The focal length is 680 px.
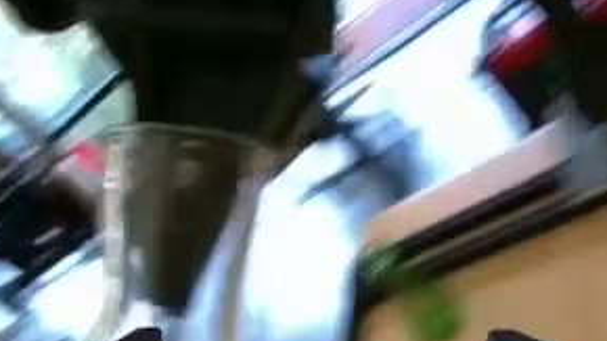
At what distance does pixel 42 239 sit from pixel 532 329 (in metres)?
2.17

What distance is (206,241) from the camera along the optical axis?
0.569 feet

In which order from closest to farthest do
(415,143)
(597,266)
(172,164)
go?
(172,164), (597,266), (415,143)

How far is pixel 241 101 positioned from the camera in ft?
0.58

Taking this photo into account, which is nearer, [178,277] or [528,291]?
[178,277]

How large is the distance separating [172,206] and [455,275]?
0.66m

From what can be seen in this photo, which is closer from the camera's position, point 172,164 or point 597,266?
point 172,164

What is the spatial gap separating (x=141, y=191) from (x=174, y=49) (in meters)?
0.04

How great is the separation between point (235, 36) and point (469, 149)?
8.090ft

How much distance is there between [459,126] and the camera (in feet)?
8.92

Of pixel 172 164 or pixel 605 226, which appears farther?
pixel 605 226

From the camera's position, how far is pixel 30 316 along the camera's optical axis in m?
4.57

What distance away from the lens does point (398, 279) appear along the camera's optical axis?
709 millimetres

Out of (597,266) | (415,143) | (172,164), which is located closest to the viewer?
(172,164)

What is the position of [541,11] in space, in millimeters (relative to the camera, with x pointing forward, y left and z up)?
(574, -190, 127)

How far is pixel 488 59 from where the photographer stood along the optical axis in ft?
6.92

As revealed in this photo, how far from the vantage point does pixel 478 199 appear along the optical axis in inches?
32.76

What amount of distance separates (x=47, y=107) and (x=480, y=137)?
2.60 metres

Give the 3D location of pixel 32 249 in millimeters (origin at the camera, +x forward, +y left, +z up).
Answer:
(2522, 1044, -304)

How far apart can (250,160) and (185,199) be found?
2.0cm

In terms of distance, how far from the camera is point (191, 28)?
17.3 cm

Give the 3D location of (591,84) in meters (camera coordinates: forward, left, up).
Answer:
(0.620, -0.251, 0.074)

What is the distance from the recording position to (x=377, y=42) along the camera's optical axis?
3.52 m
